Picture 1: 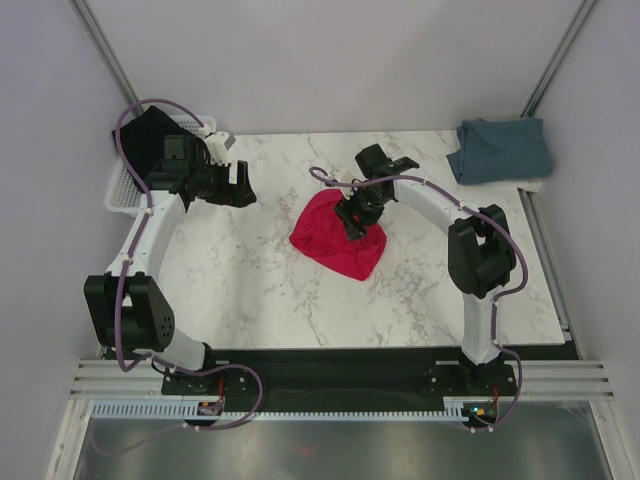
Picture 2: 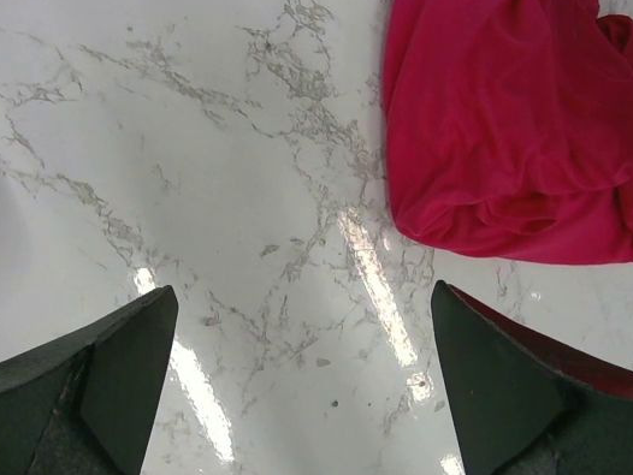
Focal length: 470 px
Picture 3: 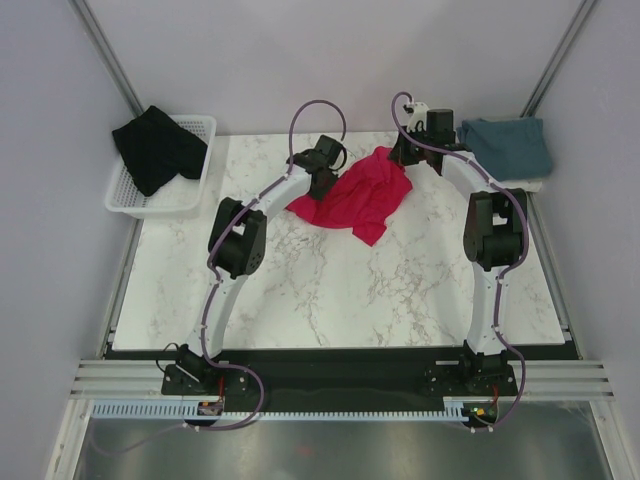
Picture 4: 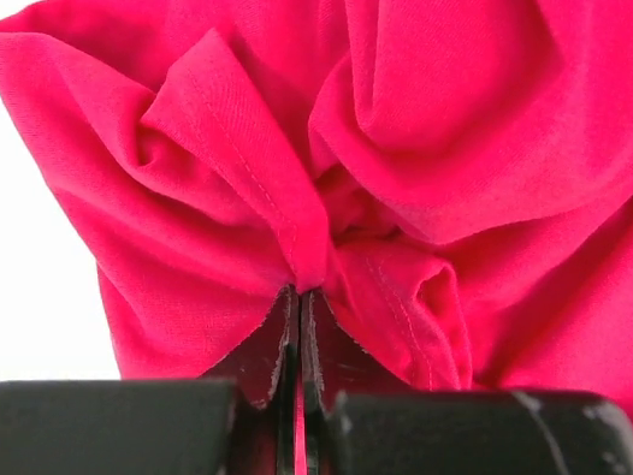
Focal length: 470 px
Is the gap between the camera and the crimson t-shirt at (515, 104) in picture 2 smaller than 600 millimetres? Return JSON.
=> {"result": true}
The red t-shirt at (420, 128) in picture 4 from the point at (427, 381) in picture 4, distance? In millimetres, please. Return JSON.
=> {"result_mm": 77}
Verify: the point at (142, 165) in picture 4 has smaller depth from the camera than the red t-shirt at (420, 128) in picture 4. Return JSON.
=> {"result": false}
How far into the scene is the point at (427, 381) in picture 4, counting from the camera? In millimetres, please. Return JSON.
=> {"result_mm": 135}
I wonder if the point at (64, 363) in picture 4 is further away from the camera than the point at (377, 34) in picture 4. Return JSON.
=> {"result": true}
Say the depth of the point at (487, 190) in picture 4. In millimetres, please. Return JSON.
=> {"result_mm": 91}
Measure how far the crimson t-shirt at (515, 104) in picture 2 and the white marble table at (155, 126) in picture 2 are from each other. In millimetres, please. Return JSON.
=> {"result_mm": 243}
